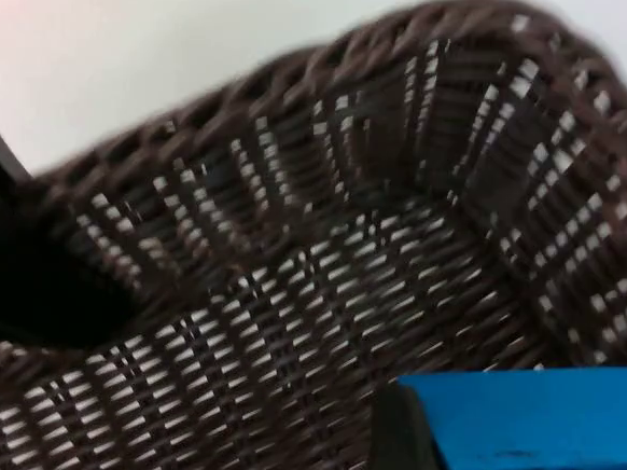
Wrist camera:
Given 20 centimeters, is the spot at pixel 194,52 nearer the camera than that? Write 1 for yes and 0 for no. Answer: 0
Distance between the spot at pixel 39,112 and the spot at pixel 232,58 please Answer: 11.6 centimeters.
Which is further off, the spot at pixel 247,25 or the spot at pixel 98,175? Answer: The spot at pixel 247,25.
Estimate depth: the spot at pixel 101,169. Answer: 19.6 centimeters.
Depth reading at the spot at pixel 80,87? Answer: 39.0 centimeters.
